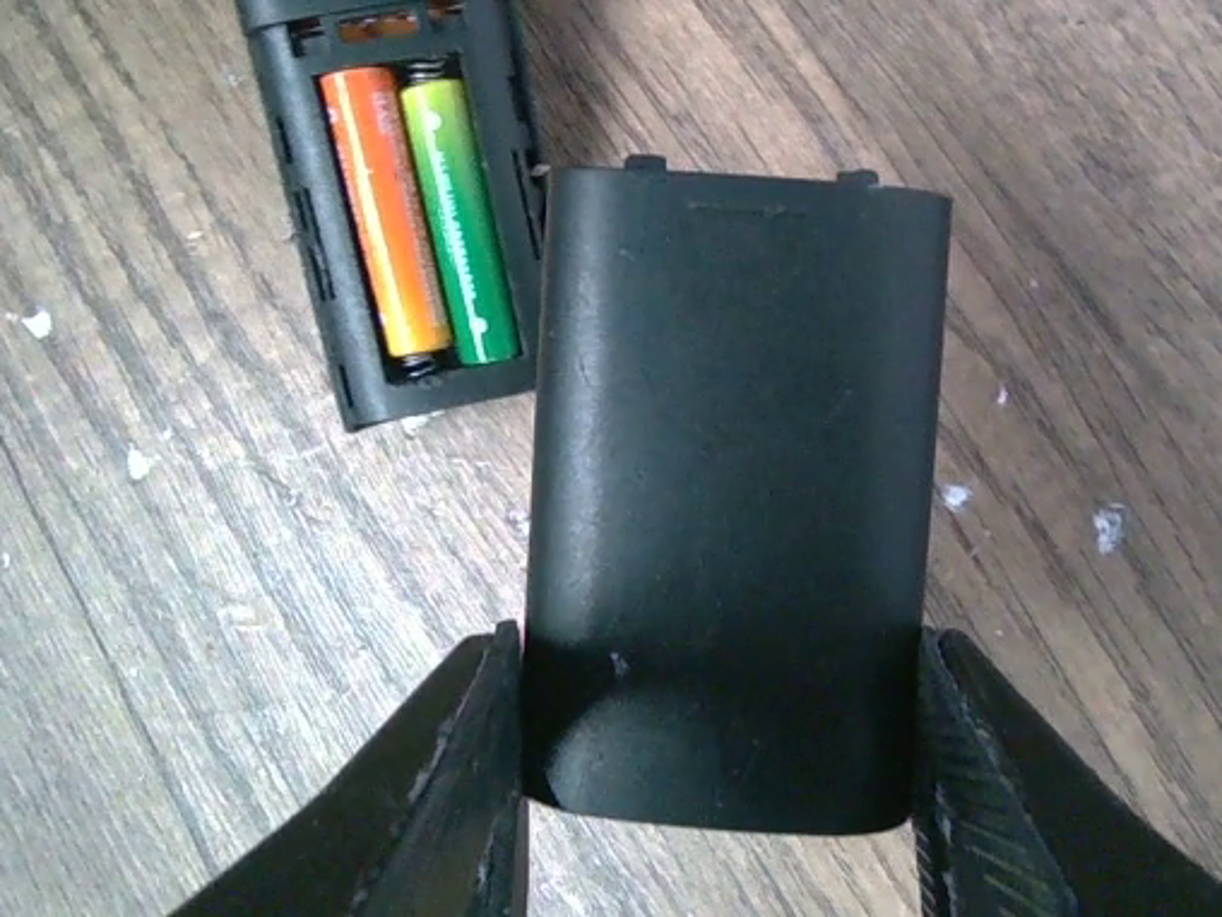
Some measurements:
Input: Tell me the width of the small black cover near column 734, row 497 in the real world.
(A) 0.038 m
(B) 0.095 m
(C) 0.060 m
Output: A
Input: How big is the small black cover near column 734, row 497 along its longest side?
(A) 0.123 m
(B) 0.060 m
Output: B
